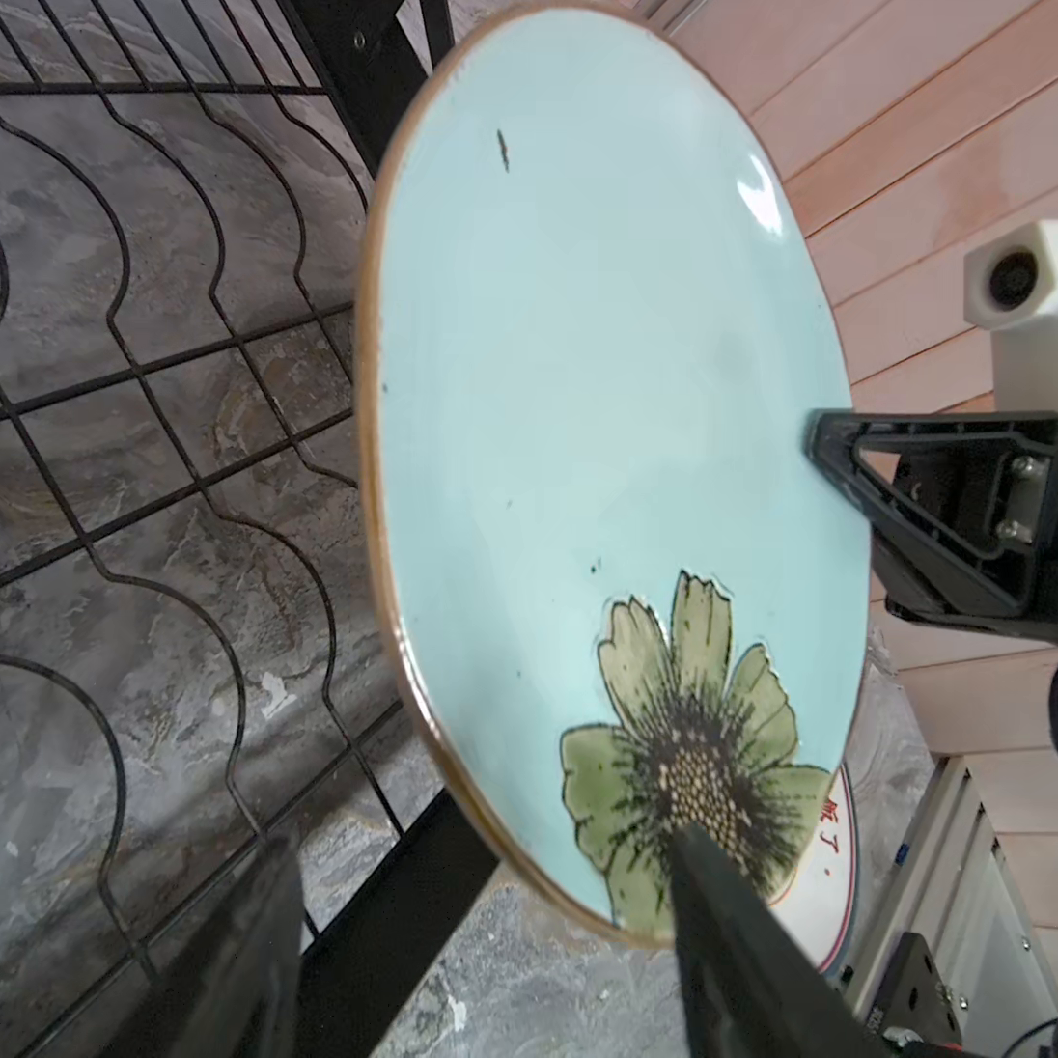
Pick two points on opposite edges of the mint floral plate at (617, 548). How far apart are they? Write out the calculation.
True size ≈ 17.6 cm
Edges: (582, 4), (642, 943)
Size in pixels = √((642 - 582)² + (943 - 4)²) = 941 px
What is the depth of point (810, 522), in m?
0.211
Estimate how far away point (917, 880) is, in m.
0.472
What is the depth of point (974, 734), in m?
0.586
